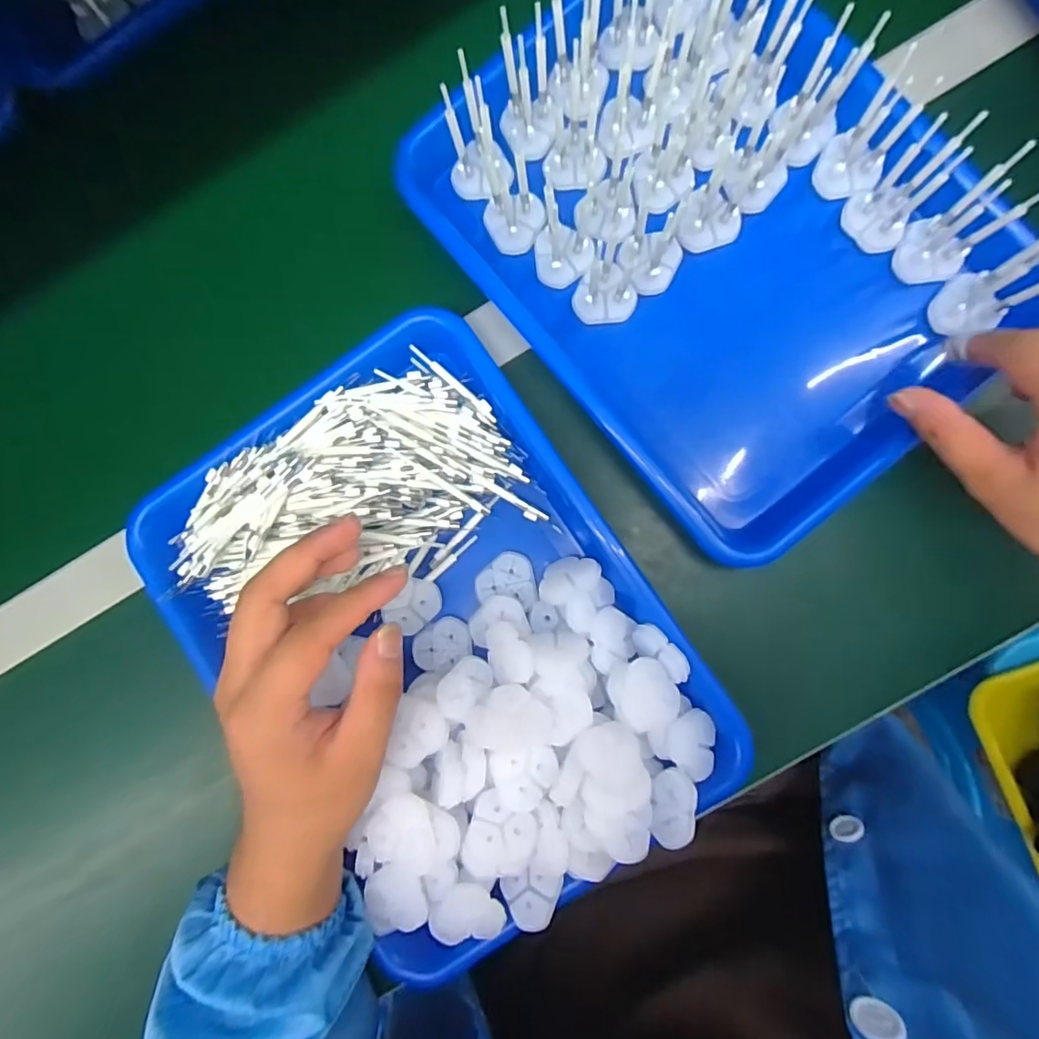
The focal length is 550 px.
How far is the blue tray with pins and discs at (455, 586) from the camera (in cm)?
32.0
